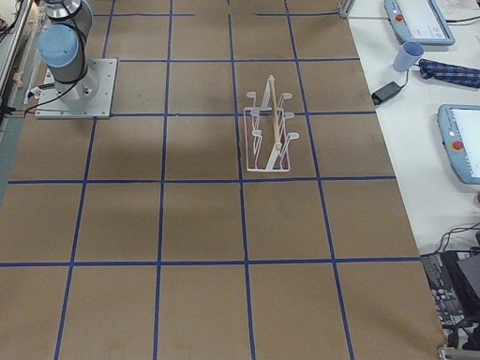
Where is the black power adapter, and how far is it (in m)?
(392, 87), 1.301 m
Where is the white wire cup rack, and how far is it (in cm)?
(266, 138), 112.6 cm
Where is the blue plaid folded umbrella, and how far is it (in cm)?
(431, 70), 132.5 cm
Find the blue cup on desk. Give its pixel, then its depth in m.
(410, 52), 1.303 m
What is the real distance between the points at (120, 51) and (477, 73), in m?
1.352
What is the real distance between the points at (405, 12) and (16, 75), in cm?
222.2
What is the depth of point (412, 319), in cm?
87.0
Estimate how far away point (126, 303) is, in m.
0.896
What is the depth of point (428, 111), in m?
1.268
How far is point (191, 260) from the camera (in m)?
0.948
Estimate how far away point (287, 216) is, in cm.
100.6
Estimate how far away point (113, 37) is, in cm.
135.2
